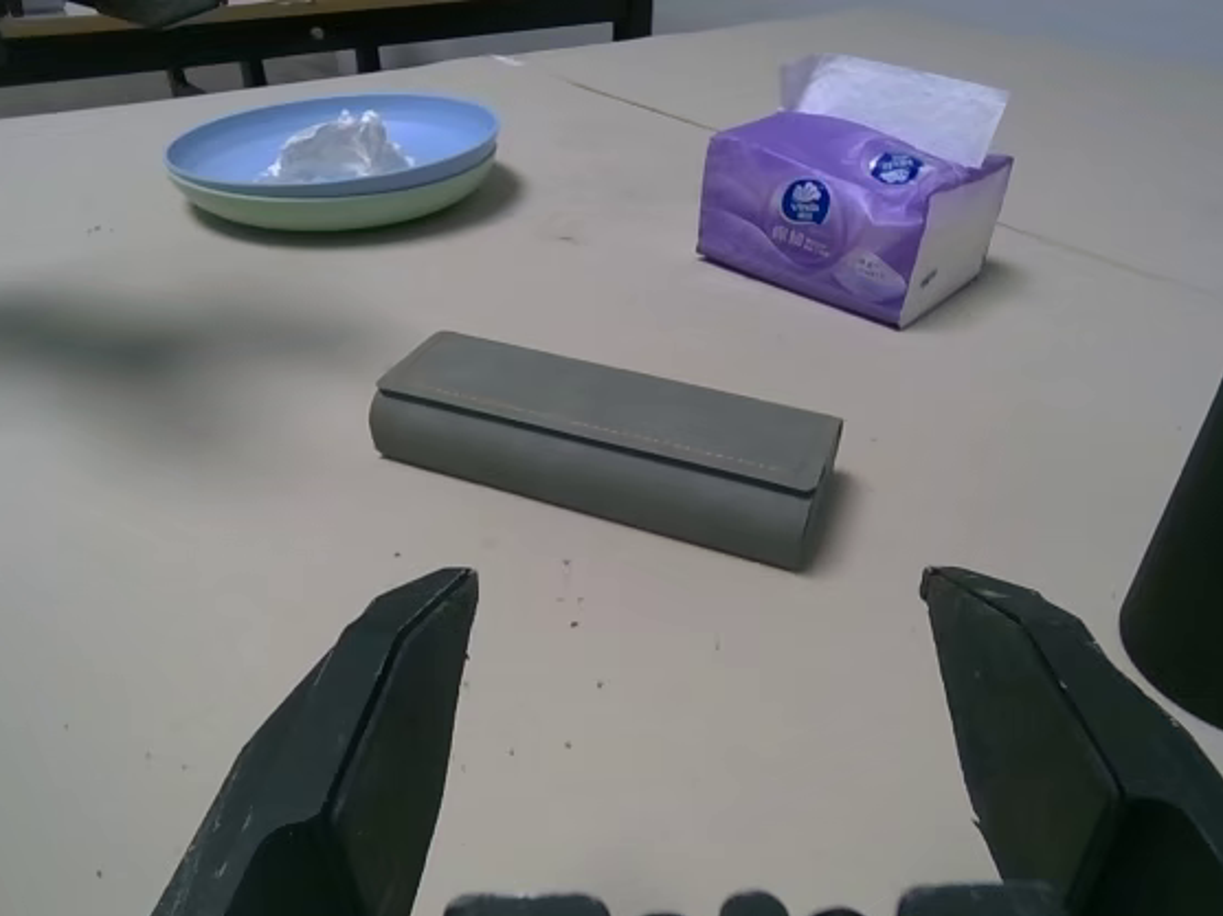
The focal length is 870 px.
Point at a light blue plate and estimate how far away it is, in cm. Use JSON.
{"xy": [225, 146], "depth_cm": 51.6}
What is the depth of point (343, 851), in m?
0.078
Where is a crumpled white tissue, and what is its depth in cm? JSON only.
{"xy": [345, 146], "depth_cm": 44.8}
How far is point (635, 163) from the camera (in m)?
0.574
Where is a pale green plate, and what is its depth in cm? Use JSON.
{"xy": [389, 207], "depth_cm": 44.7}
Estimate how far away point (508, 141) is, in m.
0.605
